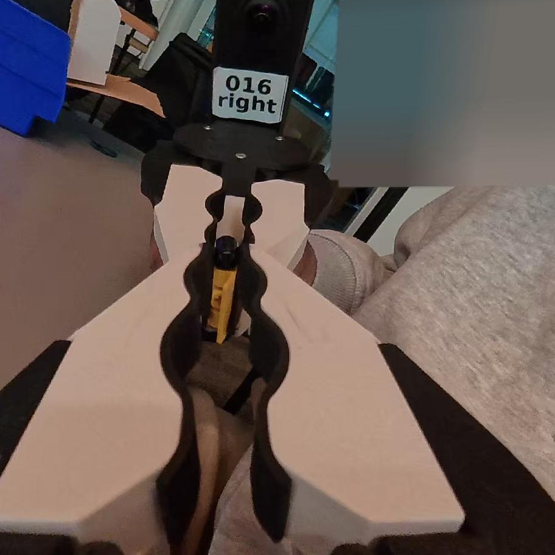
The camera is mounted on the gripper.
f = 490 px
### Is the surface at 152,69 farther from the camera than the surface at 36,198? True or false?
true

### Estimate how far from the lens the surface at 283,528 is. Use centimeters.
7.6 centimetres

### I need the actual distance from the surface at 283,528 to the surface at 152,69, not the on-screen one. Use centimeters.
276.5 centimetres

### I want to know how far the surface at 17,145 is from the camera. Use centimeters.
42.0 centimetres

